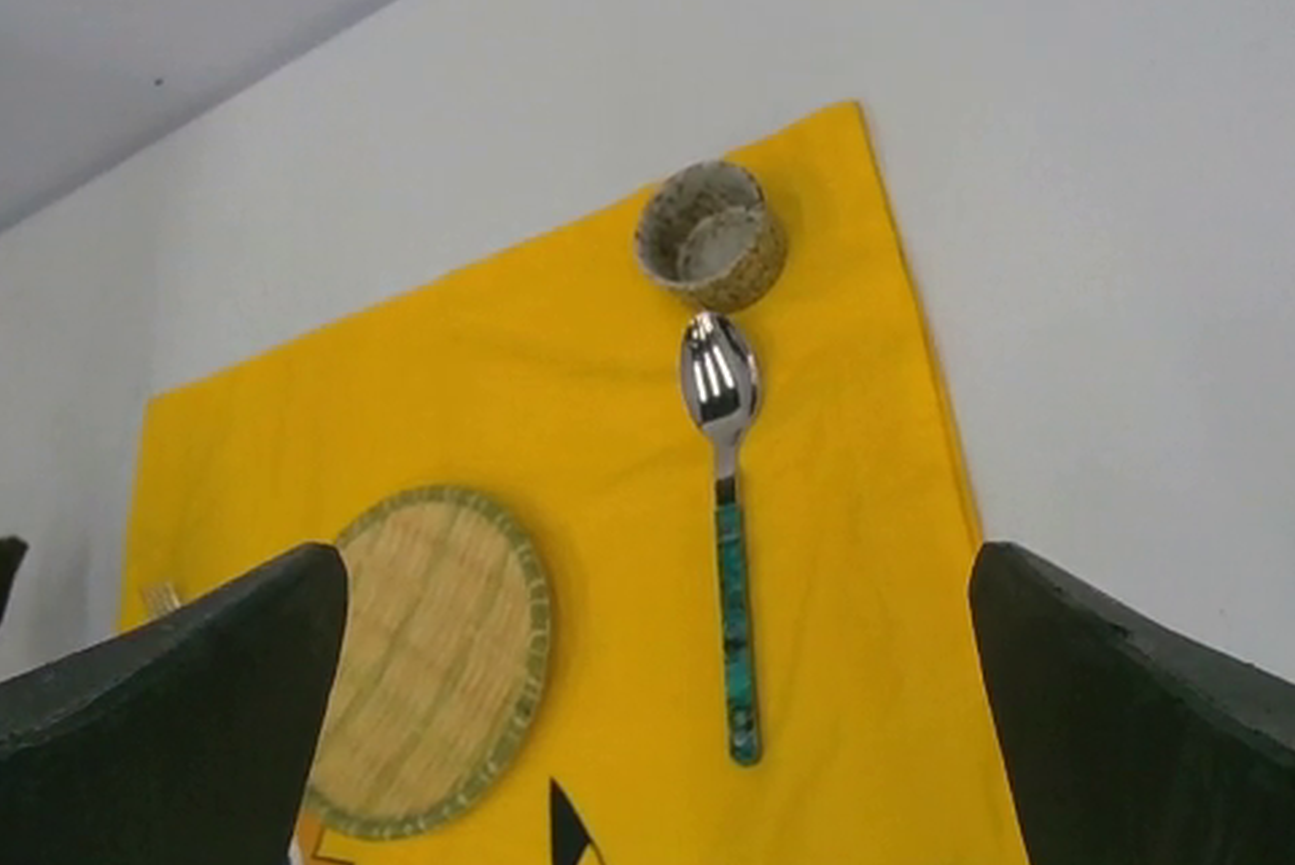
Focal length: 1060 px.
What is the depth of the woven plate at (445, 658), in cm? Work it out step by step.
Actual size: about 17.6 cm
Edge pixels: (415, 835), (456, 489)
Size in the image = sqrt((456 - 415)^2 + (835 - 489)^2) = 348 px
Depth = focal length * actual size / size in the image = 1060 * 17.6 / 348 = 53.6 cm
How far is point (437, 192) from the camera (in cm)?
69.0
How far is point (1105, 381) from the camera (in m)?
0.44
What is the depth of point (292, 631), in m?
0.13
